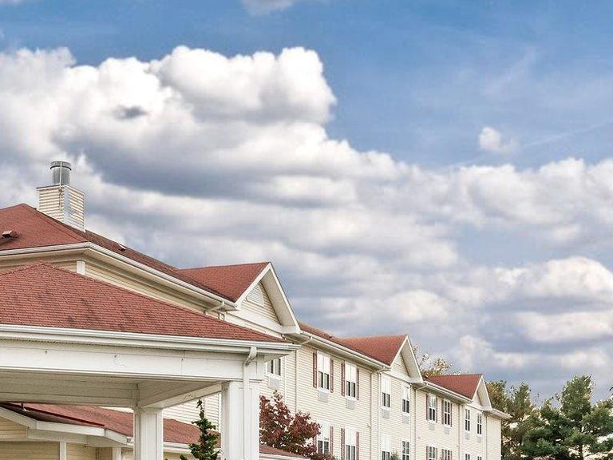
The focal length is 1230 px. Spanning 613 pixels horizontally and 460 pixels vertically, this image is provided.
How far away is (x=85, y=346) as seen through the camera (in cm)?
2019

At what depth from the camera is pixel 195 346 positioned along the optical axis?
21.2m

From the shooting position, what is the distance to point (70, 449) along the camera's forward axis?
29680 millimetres

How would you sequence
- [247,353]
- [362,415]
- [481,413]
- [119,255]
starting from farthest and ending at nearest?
[481,413]
[362,415]
[119,255]
[247,353]

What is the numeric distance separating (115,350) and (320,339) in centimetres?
2804

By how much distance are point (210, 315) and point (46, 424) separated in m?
11.2

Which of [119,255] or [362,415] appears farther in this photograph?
[362,415]

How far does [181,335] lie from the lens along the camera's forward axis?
68.8 ft

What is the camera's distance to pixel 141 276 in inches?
1354

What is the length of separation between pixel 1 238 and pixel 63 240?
8.03 ft

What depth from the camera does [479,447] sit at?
240 ft

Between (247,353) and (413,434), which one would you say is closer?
(247,353)

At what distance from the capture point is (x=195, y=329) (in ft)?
72.1

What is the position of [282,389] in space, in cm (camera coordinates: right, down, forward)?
(-87, 587, 4486)

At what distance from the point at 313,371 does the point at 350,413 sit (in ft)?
16.5

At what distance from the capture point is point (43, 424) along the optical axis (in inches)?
1082

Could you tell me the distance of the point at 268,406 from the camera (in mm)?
41659

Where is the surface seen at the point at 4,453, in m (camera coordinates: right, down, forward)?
(-7.20, 5.32, 28.99)

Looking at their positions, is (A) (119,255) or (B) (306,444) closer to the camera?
(A) (119,255)

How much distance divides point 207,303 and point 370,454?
19.3 metres

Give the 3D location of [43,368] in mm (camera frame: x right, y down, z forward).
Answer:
(-4256, 2248, 19782)

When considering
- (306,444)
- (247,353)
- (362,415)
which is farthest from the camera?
(362,415)

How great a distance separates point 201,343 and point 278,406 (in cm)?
2145
